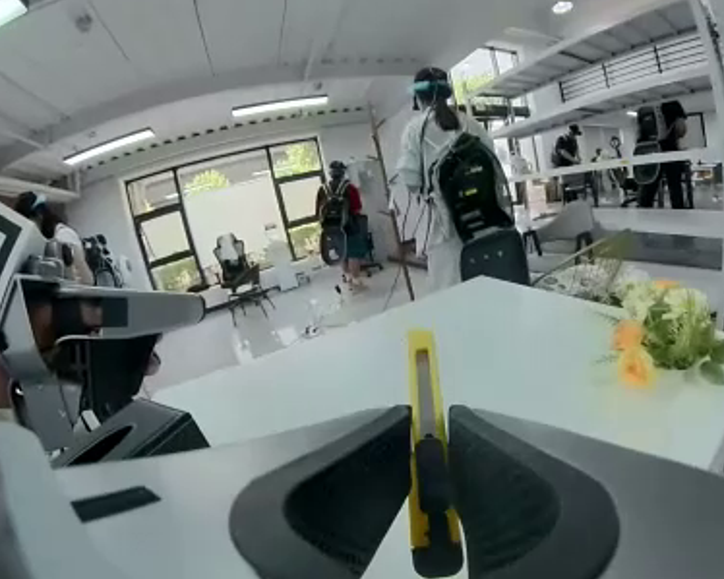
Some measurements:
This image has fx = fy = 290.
Depth check: is the spot at x=502, y=332 in front of the spot at x=413, y=14 from the camera's point of view? Yes or no?
Answer: yes
Depth reading at the spot at x=498, y=198? Reply in plain English.
Answer: 1.06 metres.
Please tell me the depth of the spot at x=361, y=14 as seen from the camera. Reply in plain English.
Answer: Close to 2.18 metres.
